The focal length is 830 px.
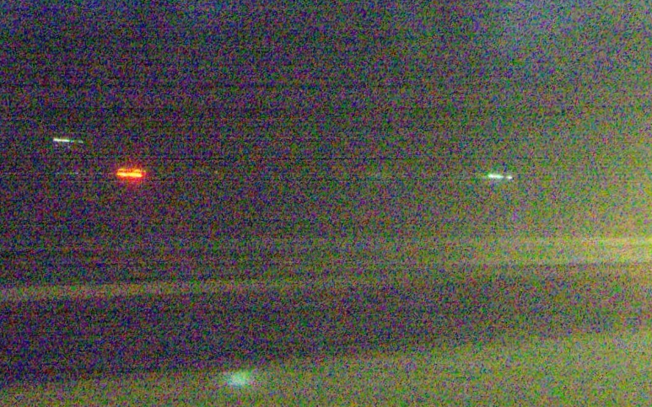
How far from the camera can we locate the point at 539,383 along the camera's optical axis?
438cm

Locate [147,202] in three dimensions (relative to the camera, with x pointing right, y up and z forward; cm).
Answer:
(-756, 2, 3440)

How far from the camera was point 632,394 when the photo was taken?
482 centimetres

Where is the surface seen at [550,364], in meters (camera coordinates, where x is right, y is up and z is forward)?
(1.15, -0.80, 4.43)

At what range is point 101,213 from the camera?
27.8m

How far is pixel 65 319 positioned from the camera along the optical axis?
4.71 m

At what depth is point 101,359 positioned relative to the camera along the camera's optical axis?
4833 mm

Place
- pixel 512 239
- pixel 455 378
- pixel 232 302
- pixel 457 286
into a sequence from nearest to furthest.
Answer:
pixel 455 378
pixel 232 302
pixel 457 286
pixel 512 239

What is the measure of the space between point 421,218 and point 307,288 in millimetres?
29426

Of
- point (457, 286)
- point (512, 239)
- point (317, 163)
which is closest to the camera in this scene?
point (457, 286)

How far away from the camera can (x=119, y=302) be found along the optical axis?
493cm

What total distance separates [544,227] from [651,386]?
34.9m

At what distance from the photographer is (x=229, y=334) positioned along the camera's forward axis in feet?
17.6

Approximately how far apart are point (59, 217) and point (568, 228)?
24.0m

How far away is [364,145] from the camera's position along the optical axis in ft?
124

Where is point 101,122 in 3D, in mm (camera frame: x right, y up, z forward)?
(-10898, 3758, 39454)

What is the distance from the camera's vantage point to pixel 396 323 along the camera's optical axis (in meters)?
6.20

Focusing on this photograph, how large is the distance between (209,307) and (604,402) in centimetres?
237

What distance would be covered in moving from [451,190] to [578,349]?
143 feet

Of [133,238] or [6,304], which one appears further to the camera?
[133,238]

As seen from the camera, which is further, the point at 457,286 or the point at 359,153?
the point at 359,153

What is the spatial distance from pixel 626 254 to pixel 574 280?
78cm

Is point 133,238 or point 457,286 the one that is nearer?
point 457,286
